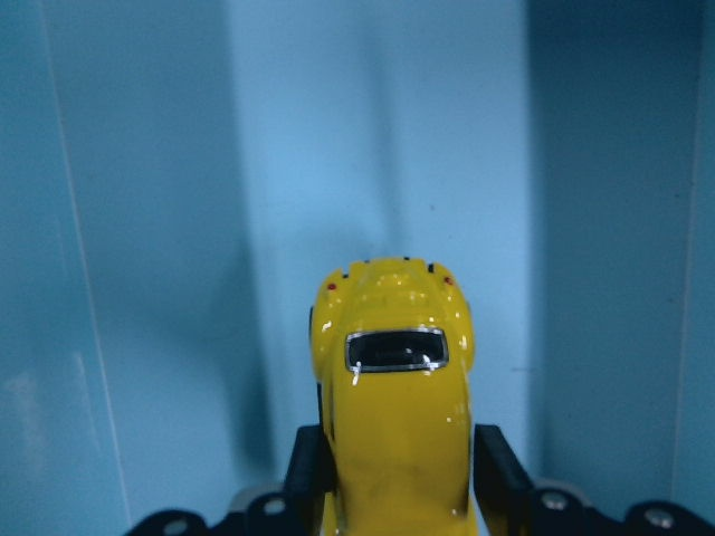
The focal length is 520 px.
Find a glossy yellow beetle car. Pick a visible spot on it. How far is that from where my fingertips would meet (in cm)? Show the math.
Where the fingertips would meet: at (399, 458), depth ≈ 16.0 cm
Glossy yellow beetle car: at (391, 321), depth ≈ 14.2 cm
Ahead = object depth - fingertip depth = 14.2 - 16.0 = -1.8 cm
Right of the fingertips ≈ -0.3 cm
Down from the fingertips ≈ -4.5 cm
Total distance = sqrt(ahead^2 + right^2 + down^2) = sqrt((-1.8)^2 + (-0.3)^2 + (-4.5)^2) = 4.9 cm
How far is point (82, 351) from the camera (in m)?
0.190
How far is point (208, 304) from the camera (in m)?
0.186
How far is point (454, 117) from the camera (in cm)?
17.7
